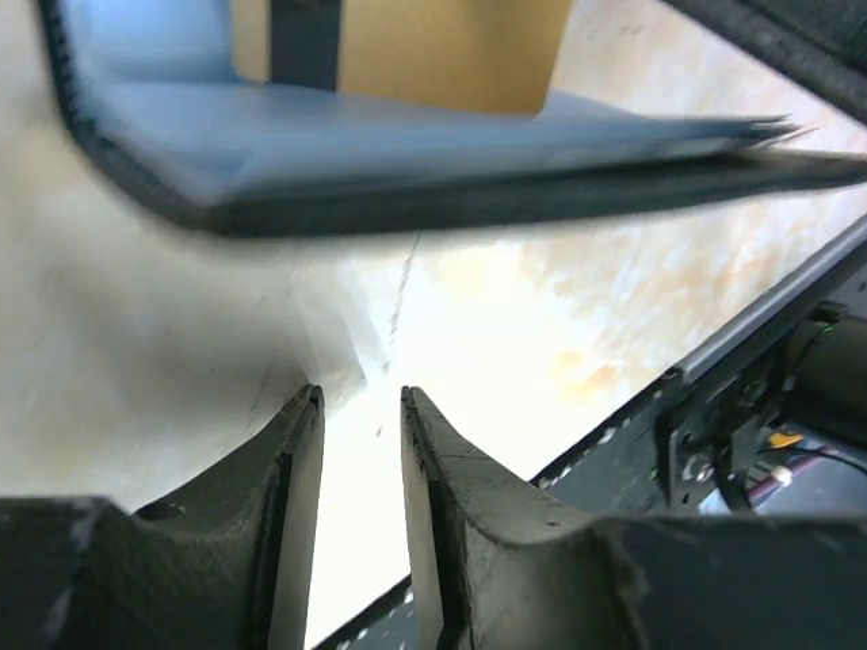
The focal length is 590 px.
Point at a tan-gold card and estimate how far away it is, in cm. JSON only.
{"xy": [451, 54], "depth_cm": 9.1}
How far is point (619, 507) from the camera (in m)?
0.266
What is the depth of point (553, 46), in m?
0.089
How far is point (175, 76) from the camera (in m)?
0.102
